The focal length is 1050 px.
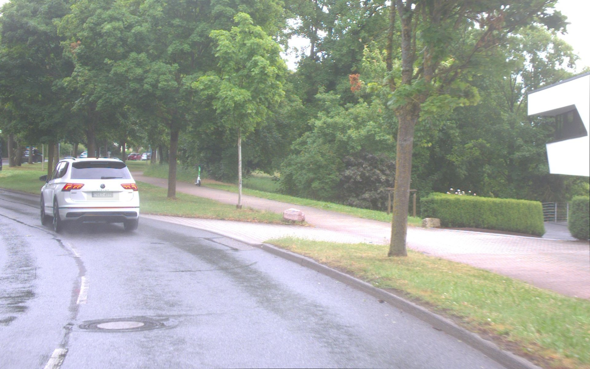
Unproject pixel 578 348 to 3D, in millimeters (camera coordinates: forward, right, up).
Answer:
(7817, 2116, -1239)

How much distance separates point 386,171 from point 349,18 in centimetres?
1239

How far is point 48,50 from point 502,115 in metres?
30.1

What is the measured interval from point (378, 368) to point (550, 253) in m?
14.1

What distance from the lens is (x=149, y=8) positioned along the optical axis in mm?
38645

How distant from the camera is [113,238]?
21871 millimetres

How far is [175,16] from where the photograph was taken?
114 ft

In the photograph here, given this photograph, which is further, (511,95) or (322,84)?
(511,95)

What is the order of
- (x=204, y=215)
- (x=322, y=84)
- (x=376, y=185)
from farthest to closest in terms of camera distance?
1. (x=322, y=84)
2. (x=376, y=185)
3. (x=204, y=215)

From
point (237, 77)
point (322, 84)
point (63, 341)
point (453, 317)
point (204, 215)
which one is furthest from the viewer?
point (322, 84)

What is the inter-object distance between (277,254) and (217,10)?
61.0 feet

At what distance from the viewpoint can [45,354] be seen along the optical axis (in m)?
8.51

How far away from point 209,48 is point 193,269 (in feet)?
77.1

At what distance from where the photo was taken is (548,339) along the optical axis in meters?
8.37

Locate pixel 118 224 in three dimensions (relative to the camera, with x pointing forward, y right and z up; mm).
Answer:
(22318, -3697, -909)

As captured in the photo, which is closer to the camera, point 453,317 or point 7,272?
point 453,317

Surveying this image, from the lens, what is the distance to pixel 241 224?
25.9 metres

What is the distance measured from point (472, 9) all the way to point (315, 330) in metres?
7.71

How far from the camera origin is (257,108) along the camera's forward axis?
30.7 m

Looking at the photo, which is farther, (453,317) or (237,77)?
(237,77)

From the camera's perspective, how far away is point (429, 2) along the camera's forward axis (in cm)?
1631

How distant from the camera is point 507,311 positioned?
32.5 ft

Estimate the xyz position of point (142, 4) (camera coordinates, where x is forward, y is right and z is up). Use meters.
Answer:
(39.04, -5.60, 6.47)
